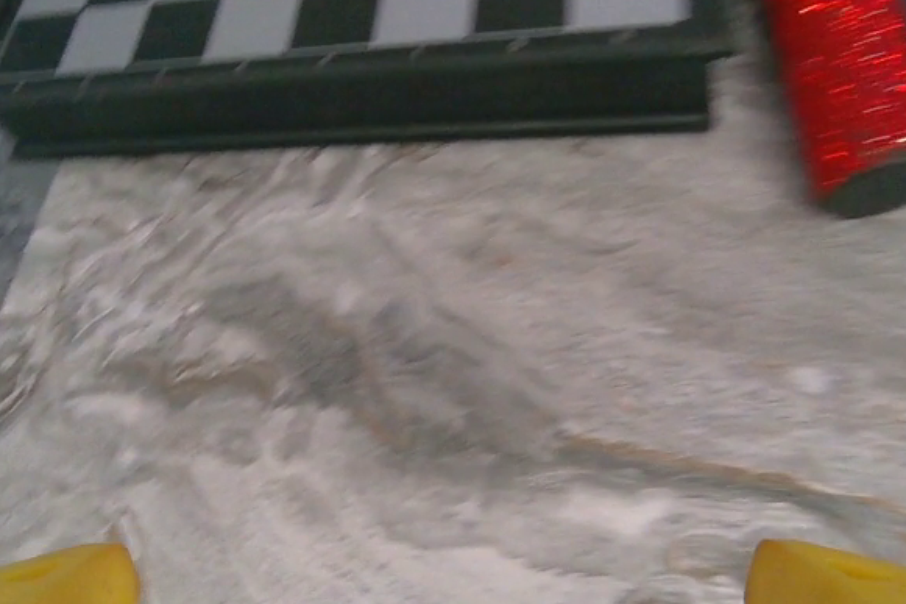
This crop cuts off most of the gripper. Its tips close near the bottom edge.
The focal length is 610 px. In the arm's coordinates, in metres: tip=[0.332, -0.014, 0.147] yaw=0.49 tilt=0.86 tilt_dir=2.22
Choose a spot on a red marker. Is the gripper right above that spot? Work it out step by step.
Red marker: at (850, 83)
Going straight down, the gripper lands at: (506, 596)
Error right in the image ≈ 0.131 m
Error up in the image ≈ 0.163 m
Image right, in the arm's axes = (cos(yaw), sin(yaw)) = (cos(0.49), sin(0.49)) = (0.882, 0.471)
Image up, in the arm's axes = (-sin(yaw), cos(yaw)) = (-0.471, 0.882)
Move = error right × image right + error up × image up = 0.131 × (0.882, 0.471) + 0.163 × (-0.471, 0.882) = (0.039, 0.205) m
New position = tip + move = (0.332, -0.014) + (0.039, 0.205) = (0.371, 0.191) m
Distance to move = √(0.039² + 0.205²) = 0.209 m
Lined up (within 0.02 m)? 0.209 ≥ 0.02, so no
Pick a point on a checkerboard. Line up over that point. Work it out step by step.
Checkerboard: at (343, 36)
Going straight down, the gripper lands at: (506, 596)
Error right in the image ≈ -0.053 m
Error up in the image ≈ 0.219 m
Image right, in the arm's axes = (cos(yaw), sin(yaw)) = (cos(0.49), sin(0.49)) = (0.882, 0.471)
Image up, in the arm's axes = (-sin(yaw), cos(yaw)) = (-0.471, 0.882)
Move = error right × image right + error up × image up = -0.053 × (0.882, 0.471) + 0.219 × (-0.471, 0.882) = (-0.150, 0.168) m
New position = tip + move = (0.332, -0.014) + (-0.150, 0.168) = (0.182, 0.154) m
Distance to move = √((-0.150)² + 0.168²) = 0.225 m
Lined up before moving (within 0.02 m)? 0.225 ≥ 0.02, so no
